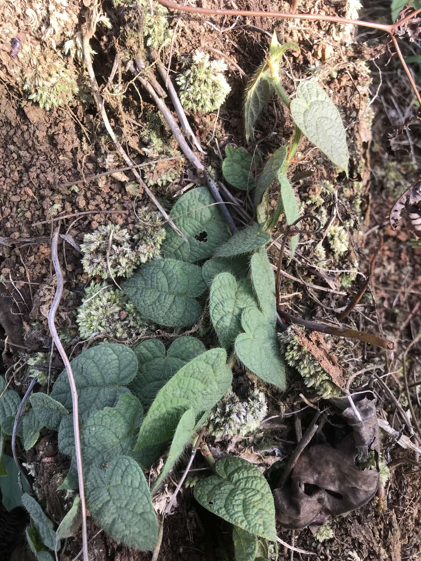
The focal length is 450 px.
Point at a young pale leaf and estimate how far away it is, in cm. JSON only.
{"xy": [185, 395], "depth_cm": 22.8}
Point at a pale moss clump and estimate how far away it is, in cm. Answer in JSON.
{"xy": [108, 314], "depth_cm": 26.2}
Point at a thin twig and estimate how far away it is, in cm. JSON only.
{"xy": [15, 432], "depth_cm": 25.3}
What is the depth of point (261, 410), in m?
0.252
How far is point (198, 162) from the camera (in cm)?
27.8
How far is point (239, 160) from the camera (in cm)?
28.1
